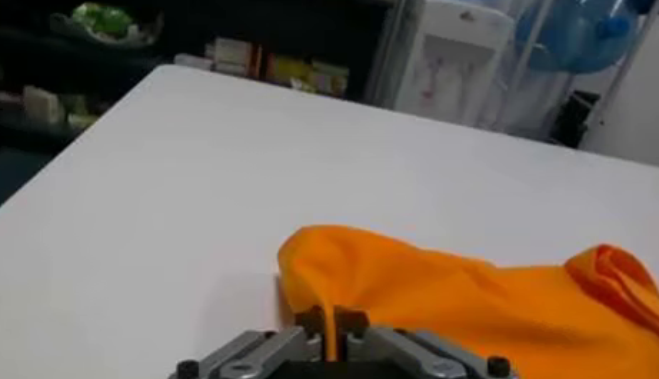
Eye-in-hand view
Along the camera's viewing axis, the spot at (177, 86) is 53.5 cm out.
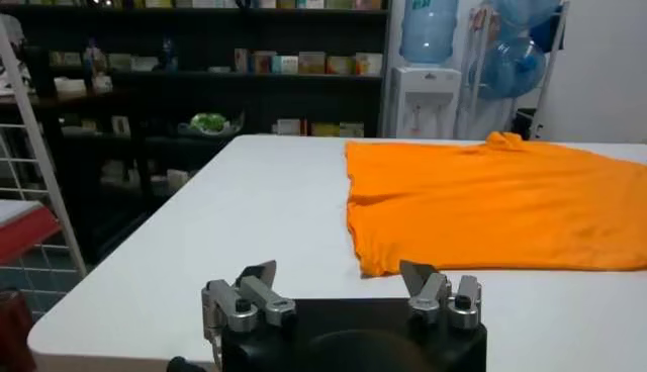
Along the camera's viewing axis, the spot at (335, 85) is 199.7 cm out.
